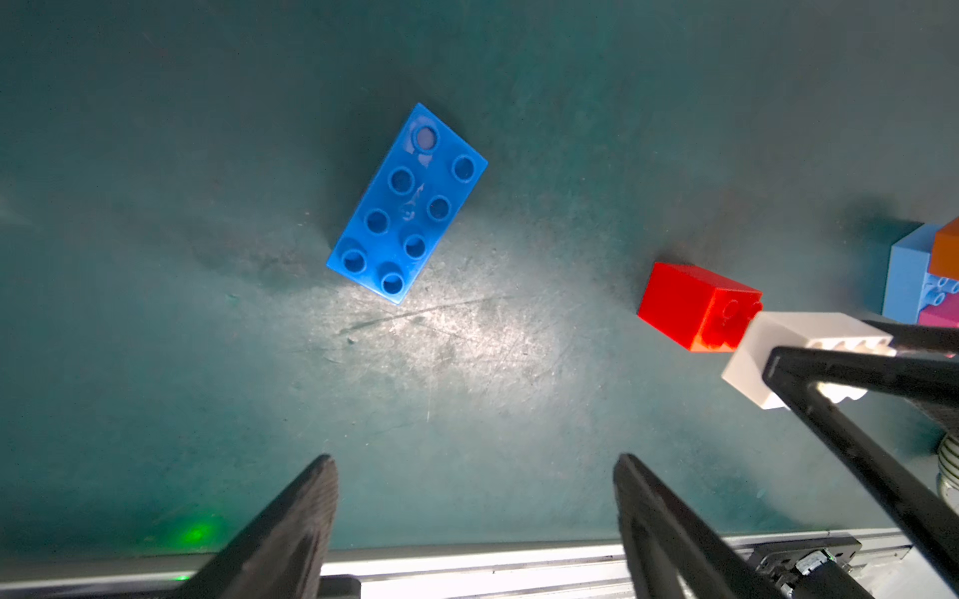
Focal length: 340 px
Going to the white building block at (x=834, y=331) after the blue brick at (x=431, y=169), would the gripper head left or right?
A) right B) left
A
With y measured downward from the top of the image, whose center has the higher y number, the white building block at (x=834, y=331) or the blue brick at (x=431, y=169)?
A) the blue brick B) the white building block
B
To carry the blue brick at (x=431, y=169) over to the white building block at (x=834, y=331), should the arm head toward the right side of the frame?
A) no B) yes
B
